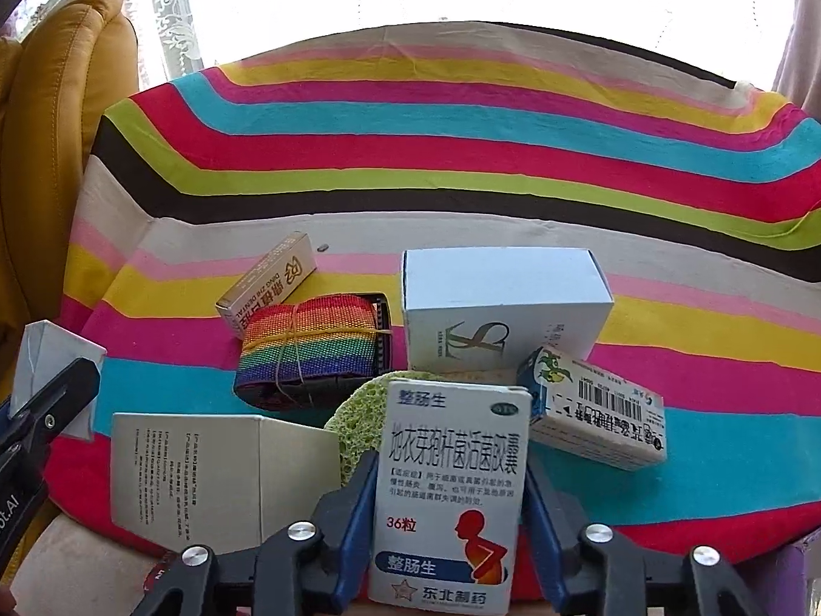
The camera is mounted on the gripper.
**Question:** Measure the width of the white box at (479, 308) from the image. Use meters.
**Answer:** approx. 0.051 m

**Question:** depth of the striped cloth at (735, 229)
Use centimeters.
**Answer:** approx. 29.9 cm

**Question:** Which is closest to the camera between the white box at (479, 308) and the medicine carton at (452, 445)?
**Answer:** the medicine carton

